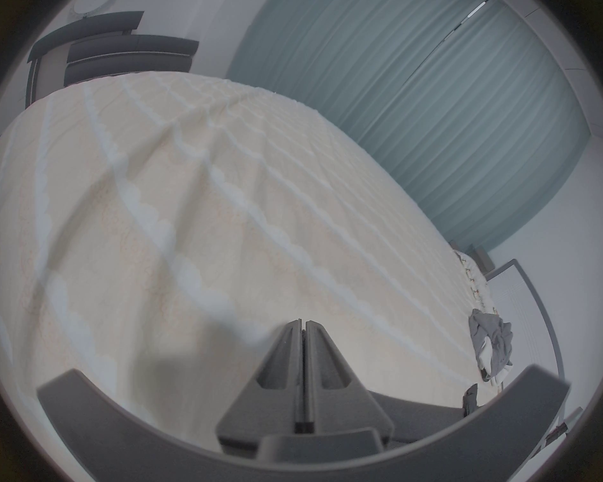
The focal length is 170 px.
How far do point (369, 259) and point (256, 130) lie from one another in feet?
0.905

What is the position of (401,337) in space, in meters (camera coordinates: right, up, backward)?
(0.118, -0.114, -0.160)

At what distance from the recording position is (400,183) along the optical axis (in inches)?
48.98

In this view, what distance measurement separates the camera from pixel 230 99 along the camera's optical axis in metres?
0.273

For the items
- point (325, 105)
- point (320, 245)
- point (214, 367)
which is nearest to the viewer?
point (214, 367)

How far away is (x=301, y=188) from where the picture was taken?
0.214 meters

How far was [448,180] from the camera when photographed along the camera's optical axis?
3.405 feet

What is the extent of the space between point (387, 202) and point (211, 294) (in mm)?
483

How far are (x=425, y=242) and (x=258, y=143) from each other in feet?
1.807

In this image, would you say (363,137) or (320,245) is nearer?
(320,245)

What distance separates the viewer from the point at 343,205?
25.4 cm

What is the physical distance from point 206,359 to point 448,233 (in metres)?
1.854

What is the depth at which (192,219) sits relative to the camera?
0.348ft

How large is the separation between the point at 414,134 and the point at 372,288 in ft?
4.736

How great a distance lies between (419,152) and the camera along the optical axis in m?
1.050

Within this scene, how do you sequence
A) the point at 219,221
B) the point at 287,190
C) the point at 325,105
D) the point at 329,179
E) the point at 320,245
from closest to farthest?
1. the point at 219,221
2. the point at 320,245
3. the point at 287,190
4. the point at 329,179
5. the point at 325,105

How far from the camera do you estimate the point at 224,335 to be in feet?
0.270

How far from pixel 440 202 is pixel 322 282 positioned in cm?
159.8

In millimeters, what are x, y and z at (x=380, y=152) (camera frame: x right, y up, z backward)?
(645, 727, -1187)

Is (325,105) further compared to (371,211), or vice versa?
(325,105)

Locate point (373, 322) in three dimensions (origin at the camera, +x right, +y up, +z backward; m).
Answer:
(0.072, -0.083, -0.150)

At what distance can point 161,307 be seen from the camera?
69 mm

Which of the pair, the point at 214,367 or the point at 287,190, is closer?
the point at 214,367
